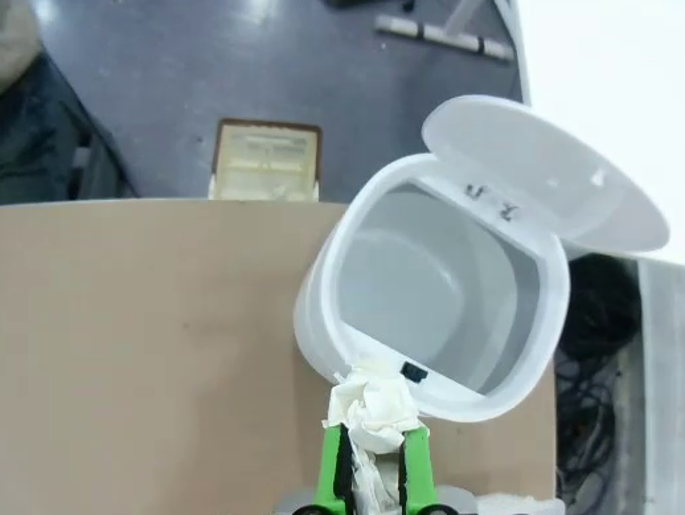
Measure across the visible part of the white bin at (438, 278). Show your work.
Real size ≈ 13.4 cm
Edges: (369, 180), (553, 347)
Size in pixels = √((553 - 369)² + (347 - 180)²) = 248 px
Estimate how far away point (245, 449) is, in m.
0.33
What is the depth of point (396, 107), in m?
1.39
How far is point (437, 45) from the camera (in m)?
1.46
